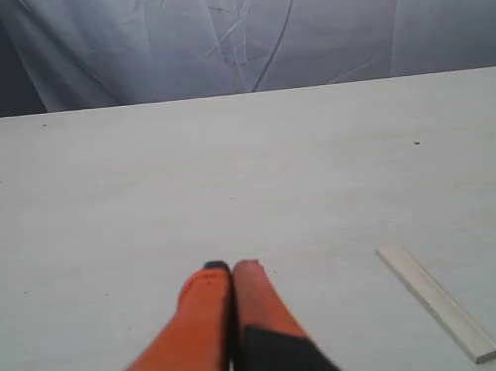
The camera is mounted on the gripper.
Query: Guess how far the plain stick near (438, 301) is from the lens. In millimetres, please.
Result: The plain stick near (438, 301) sits about 344 mm away.
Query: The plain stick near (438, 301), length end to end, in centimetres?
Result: Estimated 11.2 cm.
